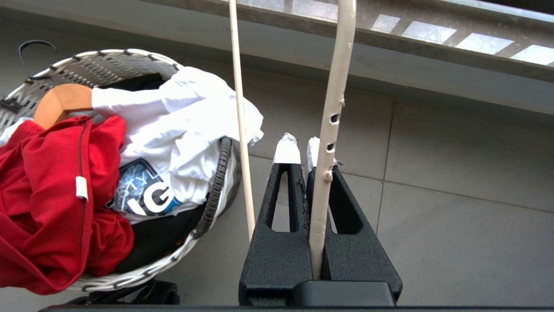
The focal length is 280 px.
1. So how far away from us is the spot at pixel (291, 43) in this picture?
596 mm from the camera.
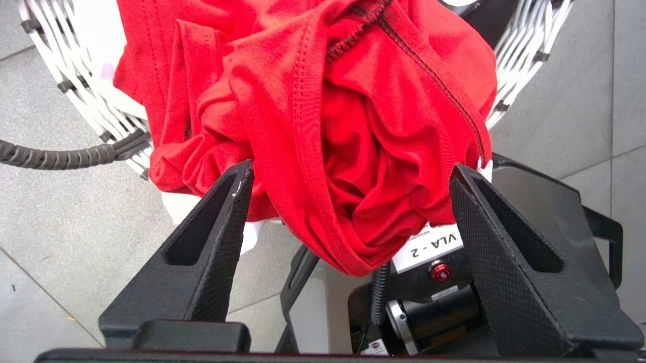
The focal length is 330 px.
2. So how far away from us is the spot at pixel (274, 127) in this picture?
149 mm from the camera.
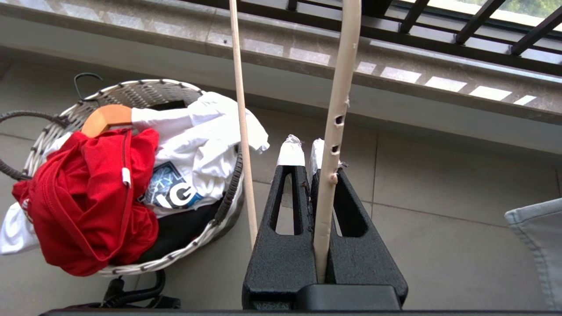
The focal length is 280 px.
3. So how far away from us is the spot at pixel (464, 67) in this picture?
659 mm from the camera.
